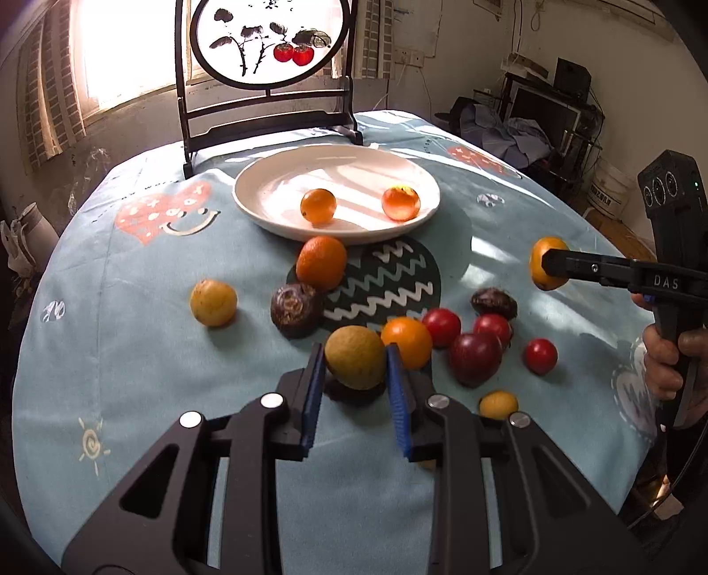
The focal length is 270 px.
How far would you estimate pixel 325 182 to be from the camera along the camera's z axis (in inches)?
14.32

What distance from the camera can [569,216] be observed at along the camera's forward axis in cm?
38.9

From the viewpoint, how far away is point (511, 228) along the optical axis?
0.32m

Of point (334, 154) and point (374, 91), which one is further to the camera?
point (374, 91)

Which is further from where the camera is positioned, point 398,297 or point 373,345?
point 398,297

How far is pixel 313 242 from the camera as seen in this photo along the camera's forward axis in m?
0.22

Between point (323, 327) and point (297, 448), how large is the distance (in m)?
0.15

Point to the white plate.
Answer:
(264, 212)

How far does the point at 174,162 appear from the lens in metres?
0.44

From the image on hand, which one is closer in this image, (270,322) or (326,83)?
(270,322)

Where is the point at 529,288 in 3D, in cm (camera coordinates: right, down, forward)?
(18.8, 0.9, 24.8)

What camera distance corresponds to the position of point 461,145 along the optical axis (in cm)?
53.8

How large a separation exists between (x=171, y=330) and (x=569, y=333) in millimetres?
371

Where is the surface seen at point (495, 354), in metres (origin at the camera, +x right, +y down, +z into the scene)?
(0.096, 0.051, 0.163)

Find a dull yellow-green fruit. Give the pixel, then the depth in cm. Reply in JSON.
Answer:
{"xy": [355, 358], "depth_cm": 10.8}

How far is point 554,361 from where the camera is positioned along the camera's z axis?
6.72 inches

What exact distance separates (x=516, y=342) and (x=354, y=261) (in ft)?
0.56

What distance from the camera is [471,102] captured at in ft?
3.40

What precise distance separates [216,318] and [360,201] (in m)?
0.22
